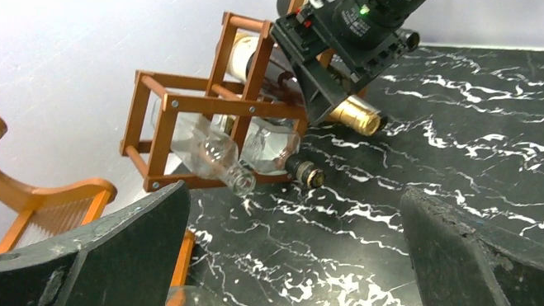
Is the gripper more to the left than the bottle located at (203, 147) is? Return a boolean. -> False
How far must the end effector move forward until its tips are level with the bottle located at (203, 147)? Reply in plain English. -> The approach-axis offset between the TCP and the bottle located at (203, 147) is 202 mm.
